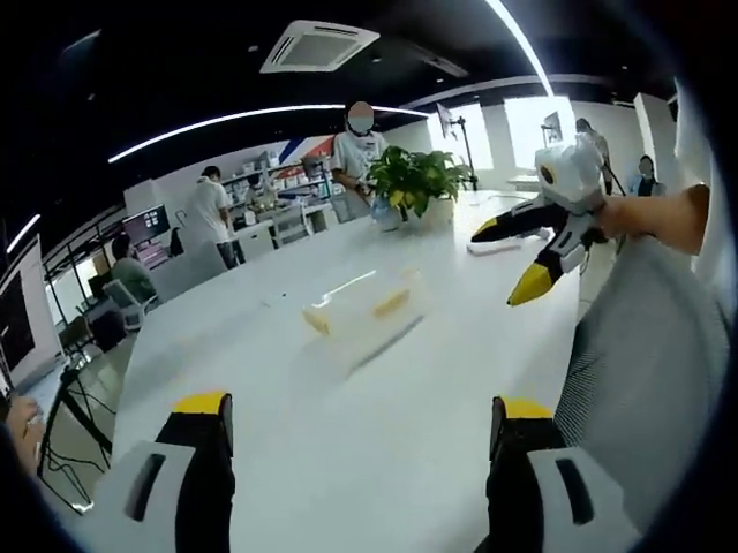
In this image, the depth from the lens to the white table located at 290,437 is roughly 224 mm.
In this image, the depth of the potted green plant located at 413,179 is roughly 763 mm.
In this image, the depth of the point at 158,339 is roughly 519 mm.
